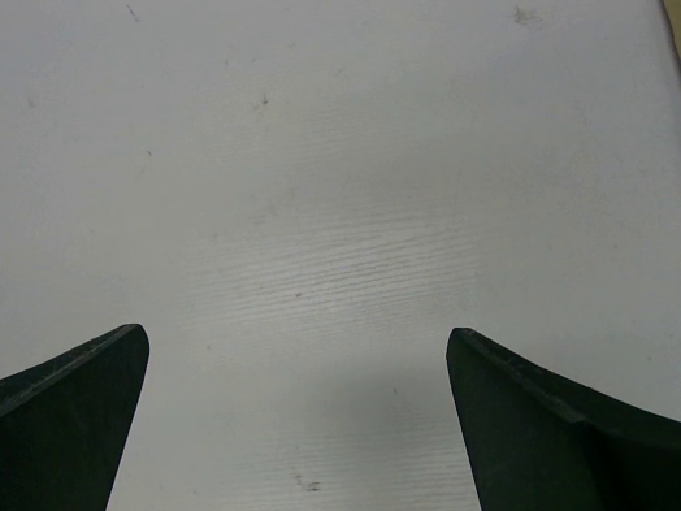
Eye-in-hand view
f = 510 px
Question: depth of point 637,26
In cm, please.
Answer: 35.5

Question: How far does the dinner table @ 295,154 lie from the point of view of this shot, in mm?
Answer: 367

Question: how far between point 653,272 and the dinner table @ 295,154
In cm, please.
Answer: 24.9

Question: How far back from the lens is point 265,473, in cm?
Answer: 33.7

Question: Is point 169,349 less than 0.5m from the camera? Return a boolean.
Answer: true

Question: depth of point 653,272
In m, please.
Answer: 0.332

